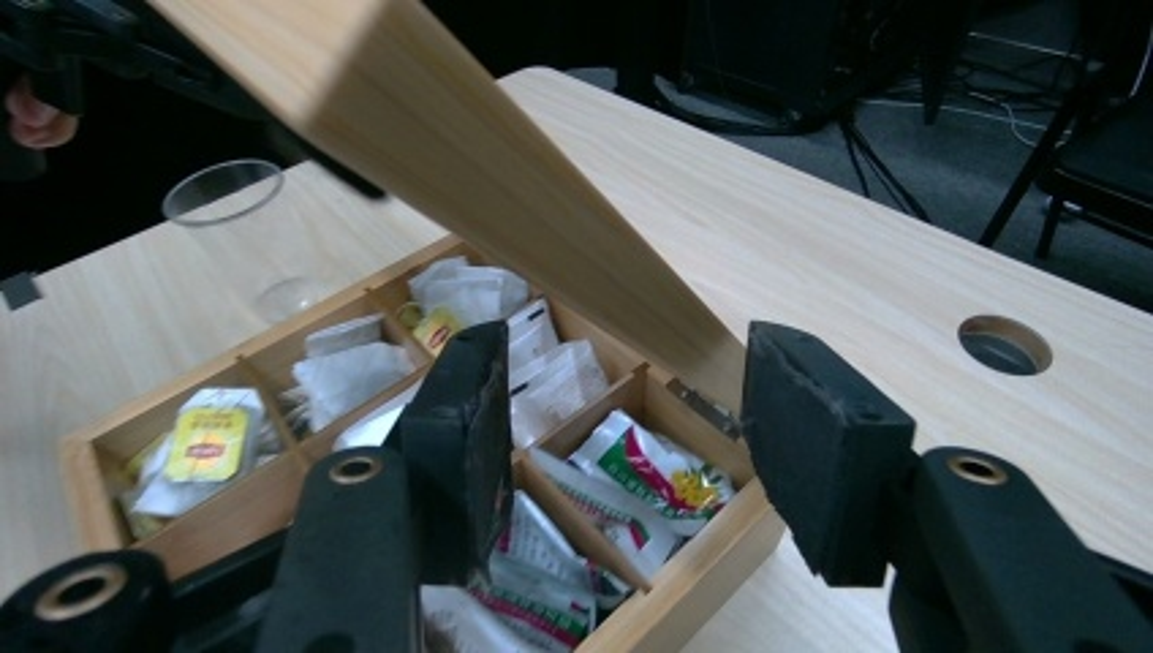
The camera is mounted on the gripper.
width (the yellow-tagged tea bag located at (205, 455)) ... 2.8 cm.
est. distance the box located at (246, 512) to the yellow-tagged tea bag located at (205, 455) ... 3.1 cm.
